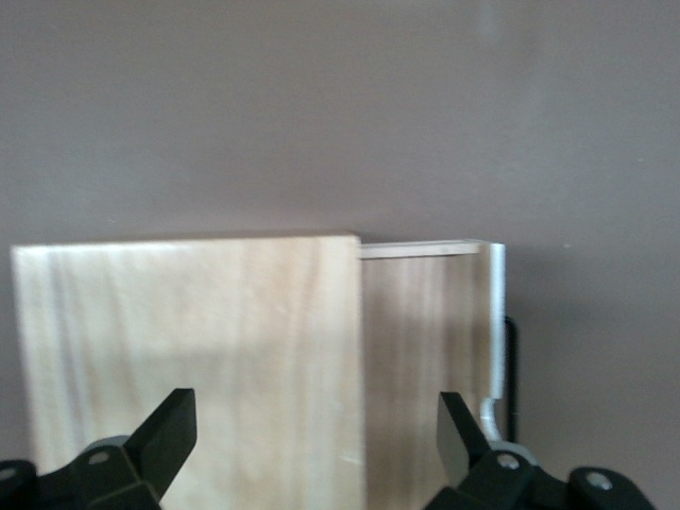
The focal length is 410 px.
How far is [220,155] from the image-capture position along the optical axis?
1.667 feet

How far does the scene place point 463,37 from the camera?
0.52 meters

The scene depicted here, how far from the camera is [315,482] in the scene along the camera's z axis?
0.34 metres

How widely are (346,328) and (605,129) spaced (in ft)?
1.53

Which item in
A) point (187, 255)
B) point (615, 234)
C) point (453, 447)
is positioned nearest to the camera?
point (453, 447)

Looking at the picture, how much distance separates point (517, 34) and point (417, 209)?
25.7 centimetres

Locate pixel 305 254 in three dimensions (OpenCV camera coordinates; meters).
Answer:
(-0.029, -0.004, 0.318)

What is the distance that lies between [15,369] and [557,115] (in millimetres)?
771

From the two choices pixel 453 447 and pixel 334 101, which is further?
pixel 334 101

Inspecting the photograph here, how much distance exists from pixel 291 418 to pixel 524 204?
0.41 metres

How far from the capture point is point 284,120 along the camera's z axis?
51.0 centimetres

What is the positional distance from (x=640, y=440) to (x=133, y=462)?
2.332ft

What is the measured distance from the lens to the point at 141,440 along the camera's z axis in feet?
0.38

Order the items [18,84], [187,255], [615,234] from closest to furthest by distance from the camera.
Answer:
[187,255], [18,84], [615,234]

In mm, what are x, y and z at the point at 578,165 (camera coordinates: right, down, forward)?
(313, -126, 544)

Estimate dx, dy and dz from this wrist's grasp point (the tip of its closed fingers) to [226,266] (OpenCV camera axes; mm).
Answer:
(-79, -57, 150)

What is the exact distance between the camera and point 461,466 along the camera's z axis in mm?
122

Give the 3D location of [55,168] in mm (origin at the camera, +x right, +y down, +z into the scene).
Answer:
(-349, -111, 495)

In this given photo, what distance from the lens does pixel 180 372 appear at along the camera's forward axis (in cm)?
32.0

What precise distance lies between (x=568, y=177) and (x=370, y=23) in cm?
32.6

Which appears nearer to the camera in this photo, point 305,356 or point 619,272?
point 305,356

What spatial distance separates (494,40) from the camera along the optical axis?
0.52m

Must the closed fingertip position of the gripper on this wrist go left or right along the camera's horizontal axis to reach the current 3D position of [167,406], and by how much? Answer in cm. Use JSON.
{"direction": "left", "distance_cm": 5.2}

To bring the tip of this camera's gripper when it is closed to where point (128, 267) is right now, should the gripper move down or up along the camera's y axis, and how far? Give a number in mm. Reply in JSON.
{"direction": "up", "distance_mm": 56}

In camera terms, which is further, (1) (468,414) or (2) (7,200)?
(2) (7,200)

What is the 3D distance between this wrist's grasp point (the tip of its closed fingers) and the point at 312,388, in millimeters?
171

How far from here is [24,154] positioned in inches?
19.32
